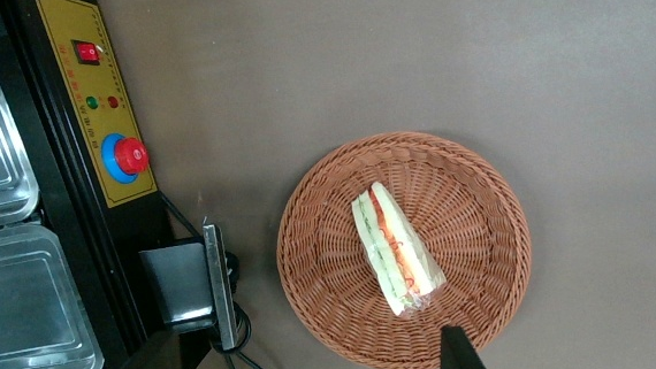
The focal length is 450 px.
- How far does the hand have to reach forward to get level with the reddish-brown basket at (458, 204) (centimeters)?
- Roughly 38cm.
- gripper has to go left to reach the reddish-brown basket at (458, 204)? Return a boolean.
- False
